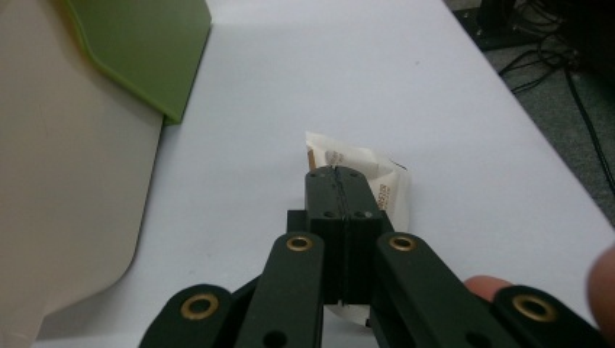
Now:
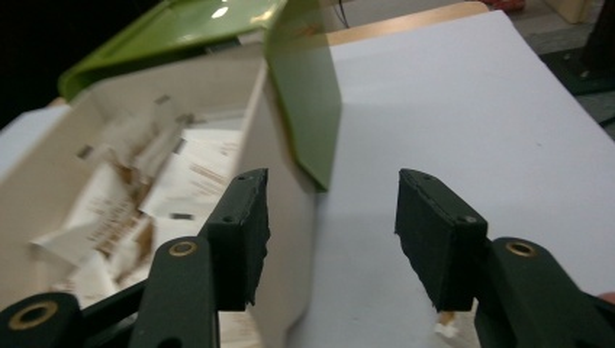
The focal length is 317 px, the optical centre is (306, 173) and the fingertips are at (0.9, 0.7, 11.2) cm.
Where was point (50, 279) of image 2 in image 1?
out of view
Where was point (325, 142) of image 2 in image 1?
[170, 61]
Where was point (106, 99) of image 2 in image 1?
out of view
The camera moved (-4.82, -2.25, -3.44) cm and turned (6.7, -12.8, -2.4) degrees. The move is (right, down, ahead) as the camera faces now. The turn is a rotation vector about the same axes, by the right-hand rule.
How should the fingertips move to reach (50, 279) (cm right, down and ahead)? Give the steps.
Match in image 1: out of view, so can't triangulate
Depth by eye ≈ 16.3 cm
Right of the camera ≈ -13.4 cm
Down from the camera ≈ 5.5 cm
Offset = (right, down, depth) - fingertips = (-13.4, 5.5, 16.3) - (0.9, 0.7, 11.2) = (-14.3, 4.8, 5.1) cm
Between the fingers? no
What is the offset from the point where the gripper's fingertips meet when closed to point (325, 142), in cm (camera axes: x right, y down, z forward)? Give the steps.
Match in image 1: (170, 61)
Lens distortion: small
Corrected for the turn = (170, 61) rotated by (-6.7, 12.8, 2.4) degrees = (254, 103)
Disparity in x = 254 - 325 = -71 px
Pixels from centre = 254 - 306 = -52 px
Depth = (focal length · move right - pixels from centre · move ahead) / disparity = (317 · (-4.82) - (-52) · (-3.44)) / (-71) = (-1527.94 - 178.88) / (-71) = -1706.82 / (-71) = 24.0 cm
Right of the camera = (x - centre x) · depth / focal length = (325 - 306) · 24.0 / 317 = 1.4 cm
Down from the camera = (y - centre y) · depth / focal length = (142 - 173) · 24.0 / 317 = -2.3 cm
Offset = (right, down, depth) - fingertips = (1.4, -2.3, 24.0) - (0.9, 0.7, 11.2) = (0.5, -3.0, 12.8) cm
Between the fingers? no
